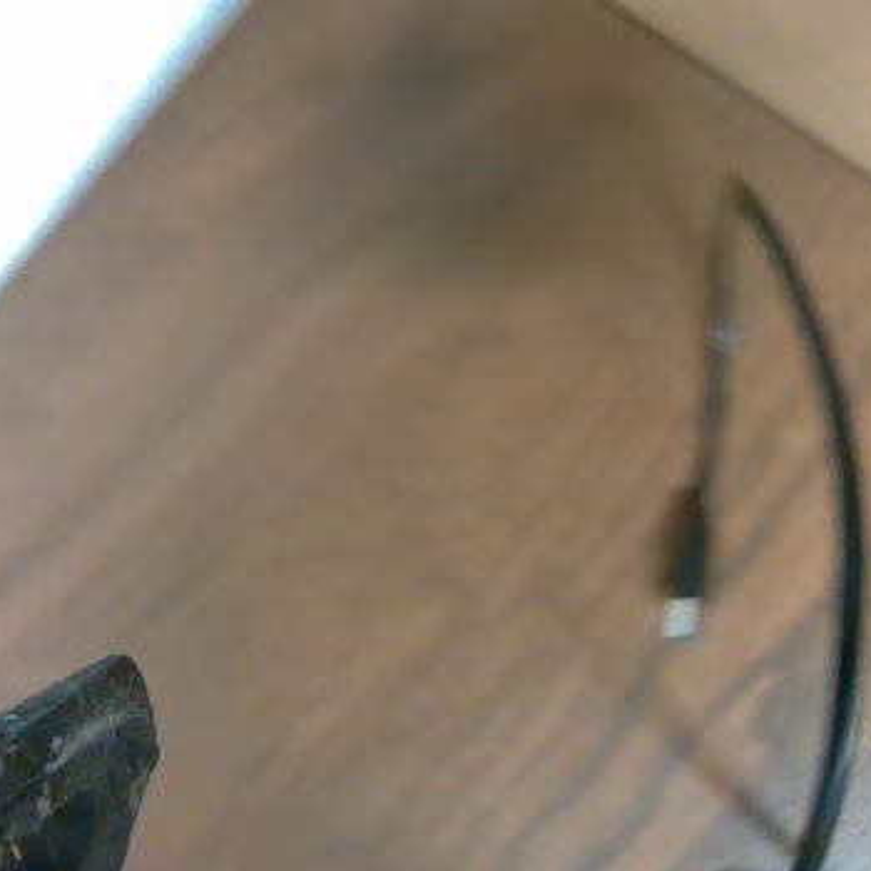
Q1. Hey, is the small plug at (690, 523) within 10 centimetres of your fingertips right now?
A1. No

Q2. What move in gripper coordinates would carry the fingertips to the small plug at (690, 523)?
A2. 5.2 centimetres right, 6.9 centimetres down, 17.0 centimetres forward

